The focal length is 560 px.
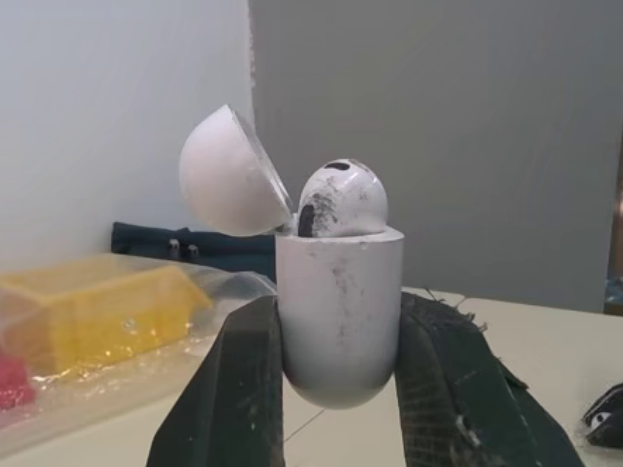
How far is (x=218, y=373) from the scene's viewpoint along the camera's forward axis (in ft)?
0.236

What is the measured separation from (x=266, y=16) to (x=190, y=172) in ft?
2.910

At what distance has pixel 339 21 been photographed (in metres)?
0.858

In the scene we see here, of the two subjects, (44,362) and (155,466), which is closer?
(155,466)

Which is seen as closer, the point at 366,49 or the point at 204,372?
the point at 204,372

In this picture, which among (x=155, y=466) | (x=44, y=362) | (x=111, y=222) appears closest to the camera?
(x=155, y=466)

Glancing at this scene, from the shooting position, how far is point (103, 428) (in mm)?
386

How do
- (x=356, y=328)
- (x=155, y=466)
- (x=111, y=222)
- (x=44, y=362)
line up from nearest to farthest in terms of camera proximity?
(x=155, y=466)
(x=356, y=328)
(x=44, y=362)
(x=111, y=222)

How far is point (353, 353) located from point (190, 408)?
0.089ft

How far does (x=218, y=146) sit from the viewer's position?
0.086m

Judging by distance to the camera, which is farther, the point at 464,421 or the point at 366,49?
the point at 366,49

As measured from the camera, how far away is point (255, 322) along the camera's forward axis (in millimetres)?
84

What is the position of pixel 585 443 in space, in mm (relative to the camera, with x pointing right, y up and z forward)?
(163, -125, 320)

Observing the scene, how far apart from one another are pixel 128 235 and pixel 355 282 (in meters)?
0.726

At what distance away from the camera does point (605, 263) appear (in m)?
0.794

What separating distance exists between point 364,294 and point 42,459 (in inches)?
14.02

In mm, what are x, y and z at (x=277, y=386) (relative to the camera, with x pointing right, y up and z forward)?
(-4, -20, 71)

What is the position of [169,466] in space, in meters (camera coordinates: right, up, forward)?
(-0.016, -0.027, 0.061)

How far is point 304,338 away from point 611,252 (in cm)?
83.5

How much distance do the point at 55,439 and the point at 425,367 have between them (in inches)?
14.99

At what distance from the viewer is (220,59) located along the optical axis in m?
0.882

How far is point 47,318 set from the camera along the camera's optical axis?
46.2 cm

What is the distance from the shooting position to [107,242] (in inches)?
28.97
